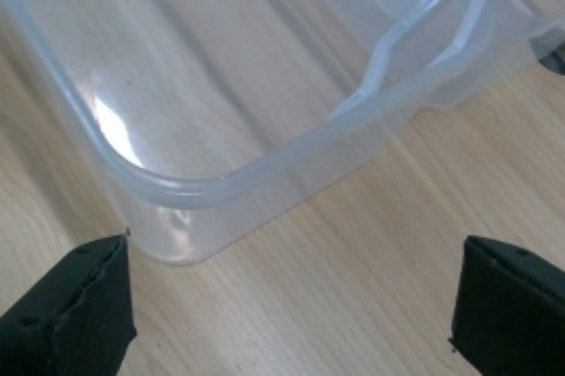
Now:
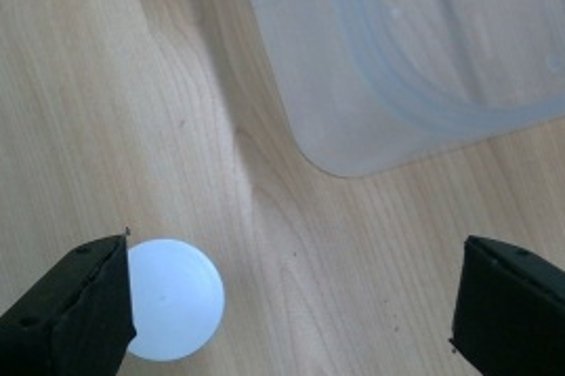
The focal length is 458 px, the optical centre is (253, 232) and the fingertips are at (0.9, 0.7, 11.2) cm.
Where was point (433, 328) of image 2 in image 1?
[307, 375]
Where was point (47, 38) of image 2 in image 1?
out of view
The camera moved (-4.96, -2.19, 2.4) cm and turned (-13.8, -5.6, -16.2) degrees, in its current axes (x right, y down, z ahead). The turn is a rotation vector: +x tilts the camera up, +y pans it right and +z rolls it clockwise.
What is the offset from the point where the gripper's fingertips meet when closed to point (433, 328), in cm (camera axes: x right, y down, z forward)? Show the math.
Same point in image 1: (307, 375)
Lens distortion: small
Without the rotation = (307, 375) rotated by (13.8, 5.6, 16.2) degrees = (323, 278)
Shift in x = 323 - 433 = -110 px
Pixels from centre = 323 - 253 = 70 px
Depth = (focal length * move right - pixels from centre * move ahead) / shift = (458 * (-4.96) - 70 * 2.4) / (-110) = (-2271.68 - 168) / (-110) = -2439.68 / (-110) = 22.2 cm
Right of the camera = (x - centre x) * depth / focal length = (433 - 253) * 22.2 / 458 = 8.7 cm
Down from the camera = (y - centre y) * depth / focal length = (328 - 232) * 22.2 / 458 = 4.7 cm
From the fingertips = (right, down, depth) - fingertips = (8.7, 4.7, 22.2) - (0.9, 0.7, 11.2) = (7.8, 4.0, 11.0) cm
Between the fingers? no
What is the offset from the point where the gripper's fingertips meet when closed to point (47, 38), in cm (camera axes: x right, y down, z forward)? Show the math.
Same point in image 1: out of view, so can't triangulate
Estimated depth: about 20.4 cm
Right of the camera = (x - centre x) * depth / focal length = (47 - 253) * 20.4 / 458 = -9.2 cm
Down from the camera = (y - centre y) * depth / focal length = (38 - 232) * 20.4 / 458 = -8.6 cm
From the fingertips = (right, down, depth) - fingertips = (-9.2, -8.6, 20.4) - (0.9, 0.7, 11.2) = (-10.1, -9.3, 9.2) cm
Between the fingers? no
